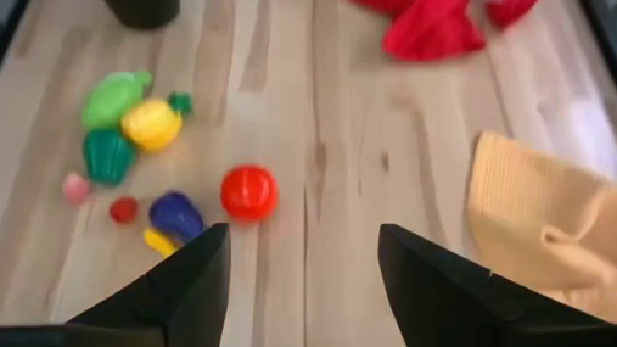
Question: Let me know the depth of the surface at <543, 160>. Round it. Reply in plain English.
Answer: Measured from the camera, the surface at <543, 160> is 17 in away.

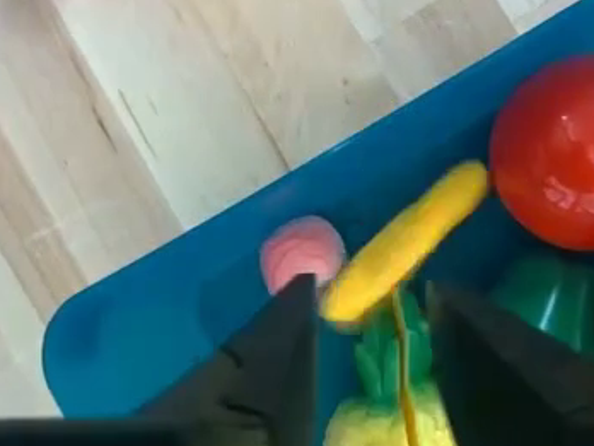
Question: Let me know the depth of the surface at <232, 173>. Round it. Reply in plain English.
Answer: Measured from the camera, the surface at <232, 173> is 8 in away.

